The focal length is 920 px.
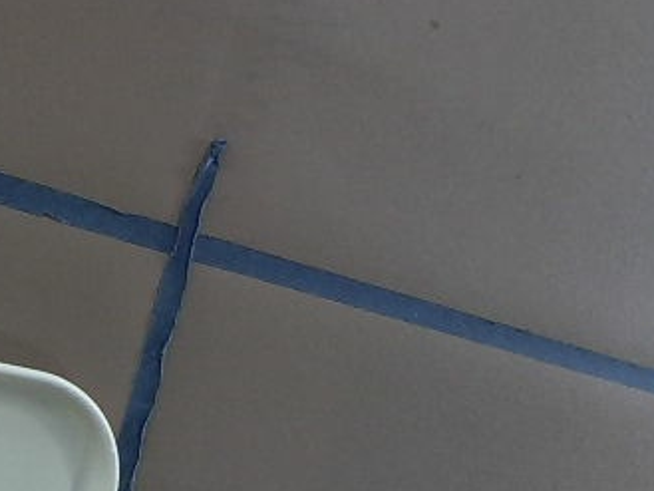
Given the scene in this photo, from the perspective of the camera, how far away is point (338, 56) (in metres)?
0.34

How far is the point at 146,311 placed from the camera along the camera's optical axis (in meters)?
0.31

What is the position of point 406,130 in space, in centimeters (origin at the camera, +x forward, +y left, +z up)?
(36.1, -3.0, 4.5)

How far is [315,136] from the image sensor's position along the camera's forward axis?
340 millimetres

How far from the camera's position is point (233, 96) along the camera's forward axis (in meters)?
0.32

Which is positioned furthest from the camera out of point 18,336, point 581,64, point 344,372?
point 581,64

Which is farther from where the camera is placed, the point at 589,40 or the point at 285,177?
the point at 589,40

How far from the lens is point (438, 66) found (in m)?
0.37

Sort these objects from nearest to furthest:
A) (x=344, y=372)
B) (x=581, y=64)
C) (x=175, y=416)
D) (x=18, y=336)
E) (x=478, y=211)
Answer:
1. (x=18, y=336)
2. (x=175, y=416)
3. (x=344, y=372)
4. (x=478, y=211)
5. (x=581, y=64)

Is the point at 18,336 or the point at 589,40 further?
the point at 589,40

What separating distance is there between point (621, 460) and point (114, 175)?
0.26m

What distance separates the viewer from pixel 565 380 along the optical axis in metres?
0.41

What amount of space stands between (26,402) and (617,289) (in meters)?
0.26

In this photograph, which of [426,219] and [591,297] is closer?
[426,219]

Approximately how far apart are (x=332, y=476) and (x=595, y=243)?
15.5cm

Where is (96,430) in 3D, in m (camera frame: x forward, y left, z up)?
(0.292, 0.073, -0.059)

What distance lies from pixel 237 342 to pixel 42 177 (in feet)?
0.29

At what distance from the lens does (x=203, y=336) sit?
0.32 m

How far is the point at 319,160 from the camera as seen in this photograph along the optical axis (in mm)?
342

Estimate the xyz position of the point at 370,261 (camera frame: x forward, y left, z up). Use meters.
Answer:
(0.354, -0.016, -0.006)

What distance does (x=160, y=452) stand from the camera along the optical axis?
1.030 feet

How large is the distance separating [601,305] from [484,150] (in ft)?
0.30

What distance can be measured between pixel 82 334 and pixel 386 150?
13.5cm
